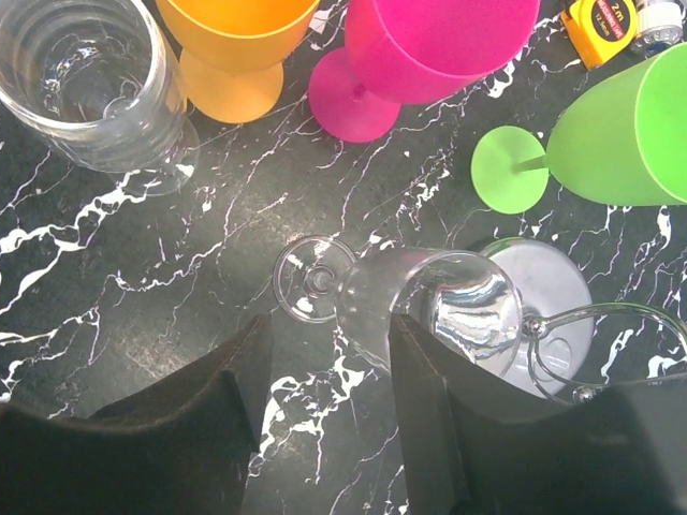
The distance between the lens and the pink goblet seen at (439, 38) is 269 millimetres.
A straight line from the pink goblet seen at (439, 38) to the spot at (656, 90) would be 130 millimetres long.
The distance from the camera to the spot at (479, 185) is 393 millimetres.
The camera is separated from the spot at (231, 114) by 342 millimetres.
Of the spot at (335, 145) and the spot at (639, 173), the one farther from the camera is the spot at (335, 145).
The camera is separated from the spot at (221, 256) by 345 millimetres.
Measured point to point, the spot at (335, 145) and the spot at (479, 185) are 126 millimetres apart.
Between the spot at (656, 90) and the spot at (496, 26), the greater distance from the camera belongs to the spot at (656, 90).
